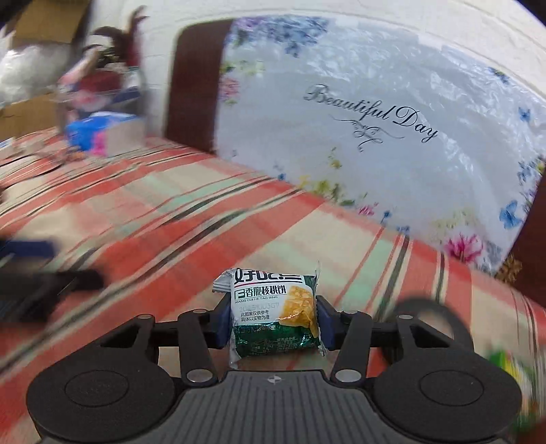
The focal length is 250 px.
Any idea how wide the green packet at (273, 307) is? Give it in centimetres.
about 4.0 centimetres

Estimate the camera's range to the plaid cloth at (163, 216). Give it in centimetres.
about 24.8 centimetres

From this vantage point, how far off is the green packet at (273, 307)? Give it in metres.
about 0.114 metres

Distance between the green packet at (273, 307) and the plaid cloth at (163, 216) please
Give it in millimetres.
about 188 millimetres

